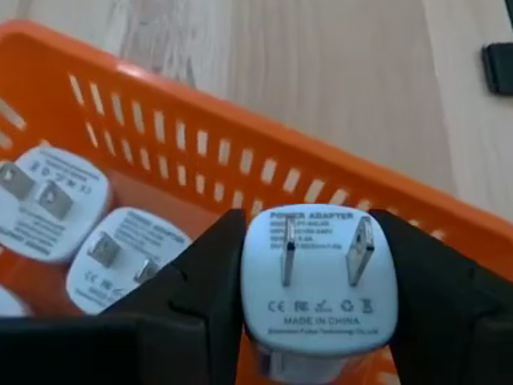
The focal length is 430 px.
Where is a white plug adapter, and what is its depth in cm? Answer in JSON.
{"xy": [316, 283], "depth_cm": 8.0}
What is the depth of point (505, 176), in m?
0.178
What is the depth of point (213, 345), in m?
0.067
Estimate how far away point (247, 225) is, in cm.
9.5
